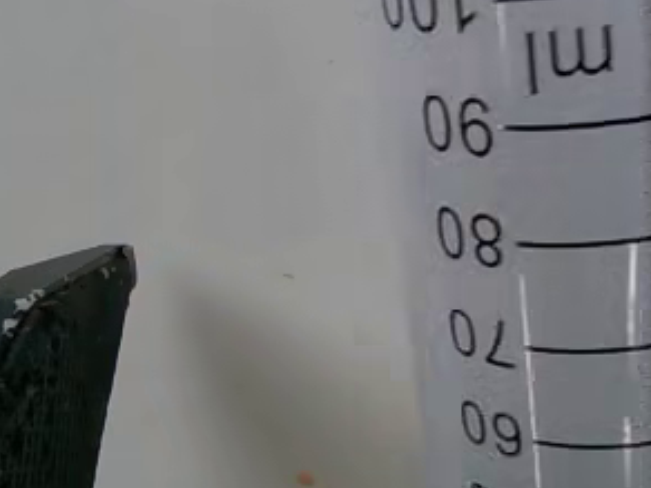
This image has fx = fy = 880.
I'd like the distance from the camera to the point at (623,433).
About 7.8 cm.
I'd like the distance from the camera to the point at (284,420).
About 11.9 cm.
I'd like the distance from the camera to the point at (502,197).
About 7.2 cm.
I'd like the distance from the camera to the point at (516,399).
About 7.9 cm.
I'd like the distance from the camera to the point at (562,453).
About 7.9 cm.
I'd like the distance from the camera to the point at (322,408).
About 11.8 cm.
